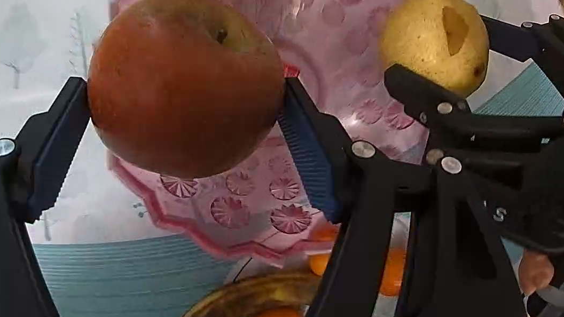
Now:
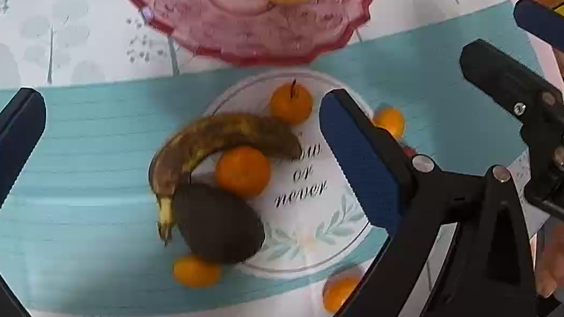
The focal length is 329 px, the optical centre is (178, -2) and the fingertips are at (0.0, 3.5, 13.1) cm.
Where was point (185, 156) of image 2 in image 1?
out of view
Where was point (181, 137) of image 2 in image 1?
[209, 310]
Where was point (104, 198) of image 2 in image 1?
out of view
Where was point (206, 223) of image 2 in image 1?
out of view
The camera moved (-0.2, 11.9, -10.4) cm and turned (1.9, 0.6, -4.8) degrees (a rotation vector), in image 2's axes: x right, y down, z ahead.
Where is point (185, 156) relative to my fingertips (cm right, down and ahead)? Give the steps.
Same point in image 1: out of view, so can't triangulate
Depth ≈ 24.4 cm
Right of the camera ≈ 0.5 cm
Down from the camera ≈ 12.7 cm
Offset = (right, down, depth) − fingertips = (0.5, 12.7, 24.4) − (0.0, 3.5, 13.1) = (0.5, 9.2, 11.3) cm
Between the fingers? no
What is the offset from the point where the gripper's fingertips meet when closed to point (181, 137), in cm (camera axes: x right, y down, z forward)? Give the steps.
Same point in image 1: (209, 310)
Lens distortion: too large to triangulate
Depth ≈ 25.1 cm
Right of the camera ≈ 0.3 cm
Down from the camera ≈ 11.3 cm
Offset = (right, down, depth) − fingertips = (0.3, 11.3, 25.1) − (0.0, 3.5, 13.1) = (0.3, 7.8, 12.0) cm
Between the fingers? no
